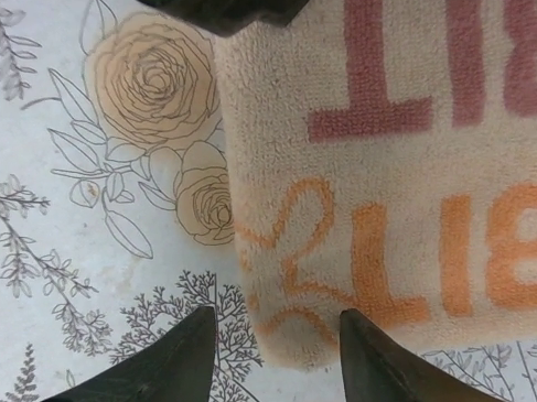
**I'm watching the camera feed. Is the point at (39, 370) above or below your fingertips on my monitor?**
below

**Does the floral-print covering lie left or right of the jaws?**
left

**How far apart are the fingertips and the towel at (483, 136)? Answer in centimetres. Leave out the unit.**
8.2

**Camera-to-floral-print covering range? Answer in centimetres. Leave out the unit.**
14.9

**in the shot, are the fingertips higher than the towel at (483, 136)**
no

